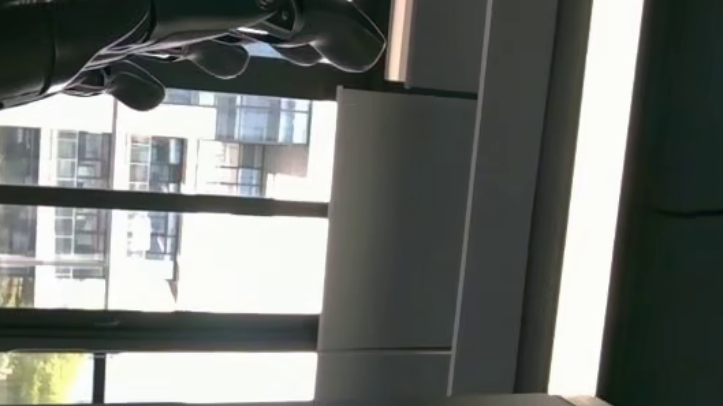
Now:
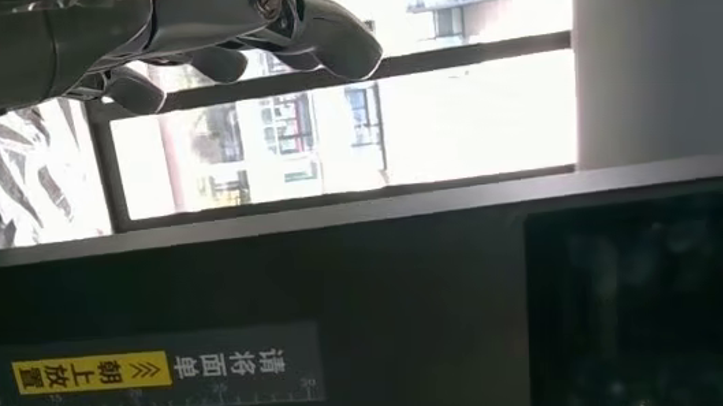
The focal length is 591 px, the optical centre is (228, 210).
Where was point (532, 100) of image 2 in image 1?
[293, 255]
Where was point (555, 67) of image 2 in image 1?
[315, 230]
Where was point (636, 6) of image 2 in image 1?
[375, 197]
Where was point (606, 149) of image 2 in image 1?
[342, 307]
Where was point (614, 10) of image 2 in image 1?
[360, 196]
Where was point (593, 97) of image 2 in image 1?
[338, 263]
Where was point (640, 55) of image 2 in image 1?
[374, 236]
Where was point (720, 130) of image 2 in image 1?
[422, 306]
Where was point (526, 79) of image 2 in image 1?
[291, 237]
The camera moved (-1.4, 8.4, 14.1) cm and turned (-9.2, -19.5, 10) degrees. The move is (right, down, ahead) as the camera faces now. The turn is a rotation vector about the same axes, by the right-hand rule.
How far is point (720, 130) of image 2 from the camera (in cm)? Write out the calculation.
Match in image 1: (422, 306)
Lens distortion: too large to triangulate
Depth ≈ 197.6 cm
